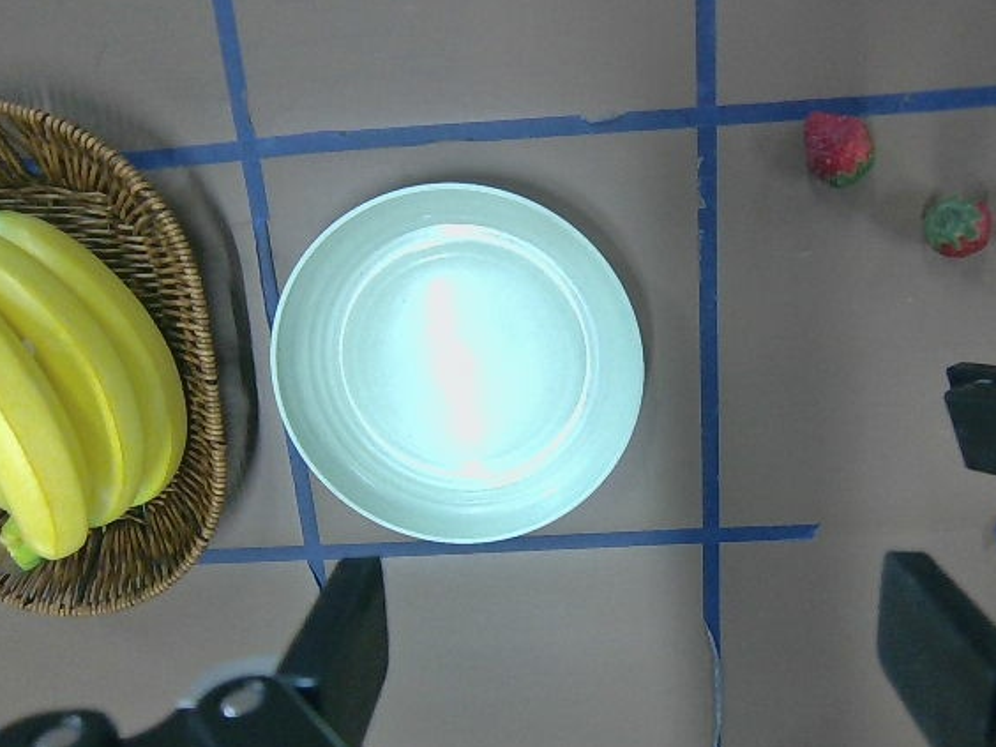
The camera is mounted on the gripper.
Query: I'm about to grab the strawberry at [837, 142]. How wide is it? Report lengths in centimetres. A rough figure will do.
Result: approximately 3 cm
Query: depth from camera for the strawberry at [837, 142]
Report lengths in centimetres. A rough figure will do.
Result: approximately 40 cm
